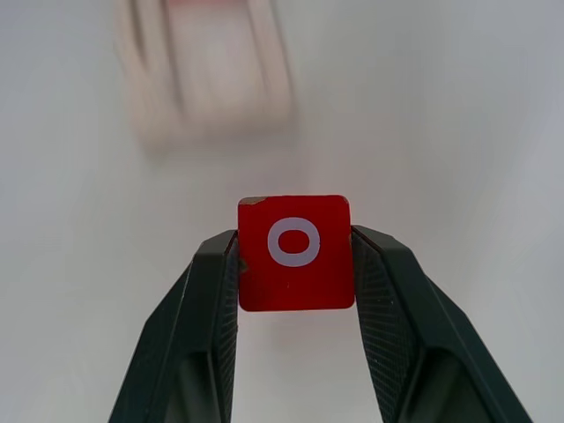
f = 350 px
Question: From where this photo was taken, how far away is the point at (x=156, y=322)? Answer in cm. Leave out the unit.
Answer: 6.3

Question: At what distance from the camera does the point at (x=249, y=268) appear? Answer in cm. Leave out the unit.
Answer: 9.2

Question: Which is nearer to the camera, would you say: the point at (x=286, y=103) or the point at (x=298, y=231)?
Answer: point at (x=298, y=231)

Question: Assess if the point at (x=298, y=107) is at a larger distance from the camera than the point at (x=376, y=354). Write 1 for yes and 0 for no.
Answer: 1

Question: Give me the depth of the point at (x=204, y=142). Answer in cm. Leave out the unit.
Answer: 13.4

Question: Find the real distance, not the image one, between the point at (x=298, y=231) and the point at (x=298, y=107). Answer in cm. Leave out the unit.
Answer: 6.6

Question: How far would I have to move to get from the point at (x=249, y=268) to the point at (x=204, y=142) in a straight line? Answer in cm. Leave out the unit.
Answer: 6.3

